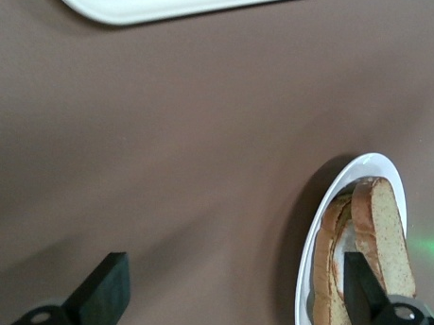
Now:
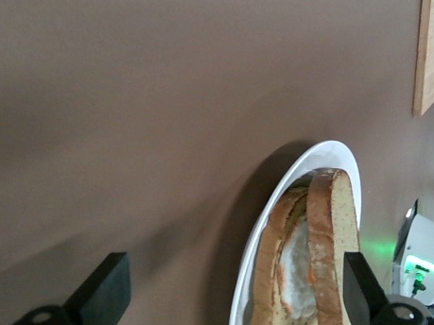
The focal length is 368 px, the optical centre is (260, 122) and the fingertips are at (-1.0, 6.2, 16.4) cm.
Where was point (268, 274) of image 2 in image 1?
[324, 268]
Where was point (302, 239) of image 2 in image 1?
[350, 238]
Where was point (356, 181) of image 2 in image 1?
[398, 186]
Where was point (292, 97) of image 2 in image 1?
[333, 120]
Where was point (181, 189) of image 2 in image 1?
[249, 202]
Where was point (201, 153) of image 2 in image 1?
[262, 174]
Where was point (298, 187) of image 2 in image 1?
[345, 194]
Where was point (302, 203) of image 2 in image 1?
[348, 208]
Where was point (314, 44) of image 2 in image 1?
[349, 72]
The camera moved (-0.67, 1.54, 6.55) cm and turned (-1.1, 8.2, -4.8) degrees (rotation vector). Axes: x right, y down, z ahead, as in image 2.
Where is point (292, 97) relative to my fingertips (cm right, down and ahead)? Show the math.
In image 1: (333, 120)
Lens distortion: small
With the camera's turn undone = (333, 120) rotated by (1.1, -8.2, 4.8) degrees = (280, 117)
Disparity in y = 117 - 97 = 20 px
Pixels from centre = 117 - 122 = -5 px
Depth = (focal length * move down - pixels from centre * move ahead) / disparity = (368 * 1.54 - (-5) * 6.55) / 20 = (566.72 - (-32.75)) / 20 = 599.47 / 20 = 30.0 cm
Right of the camera = (x - centre x) * depth / focal length = (292 - 260) * 30.0 / 368 = 2.6 cm
Down from the camera = (y - centre y) * depth / focal length = (97 - 122) * 30.0 / 368 = -2.0 cm
Offset = (right, down, depth) - fingertips = (2.6, -2.0, 30.0) - (-1.0, 6.2, 16.4) = (3.6, -8.2, 13.6) cm
Would the fingertips close on that exact spot? no
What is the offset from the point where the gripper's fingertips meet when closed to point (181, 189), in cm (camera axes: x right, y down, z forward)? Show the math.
In image 1: (249, 202)
Lens distortion: small
With the camera's turn undone = (249, 202) rotated by (1.1, -8.2, 4.8) degrees = (189, 192)
Disparity in x = 189 - 181 = 8 px, too small to triangulate
Estimated depth ≈ 21.5 cm
Right of the camera = (x - centre x) * depth / focal length = (181 - 260) * 21.5 / 368 = -4.6 cm
Down from the camera = (y - centre y) * depth / focal length = (189 - 122) * 21.5 / 368 = 3.9 cm
Offset = (right, down, depth) - fingertips = (-4.6, 3.9, 21.5) - (-1.0, 6.2, 16.4) = (-3.6, -2.3, 5.1) cm
Would the fingertips close on that exact spot? no
